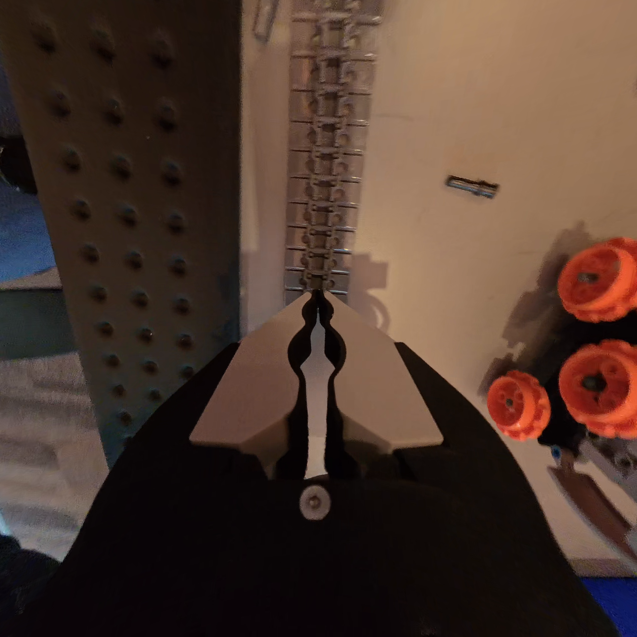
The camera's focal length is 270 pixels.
(1) Which sits further from the lens, pixel (x=562, y=371) or pixel (x=122, y=386)? Reply in plain English.
Solution: Pixel (x=122, y=386) is farther.
(2) Estimate the camera's range to pixel (x=353, y=44). I need it in centimetres. Reply in plain English.
Solution: That's 12.0 cm.
(3) I'd like the distance from the camera to pixel (x=267, y=236). I need it in centimetres. Reply in plain English.
Solution: 15.3 cm.
(4) As seen in the photo, which lies farther from the camera: pixel (x=233, y=484) or pixel (x=355, y=182)? Reply in plain English.
Solution: Pixel (x=355, y=182), by depth.
(5) Determine whether pixel (x=611, y=381) is located at a distance greater than 30 cm from the camera. Reply YES or NO.
Solution: NO.
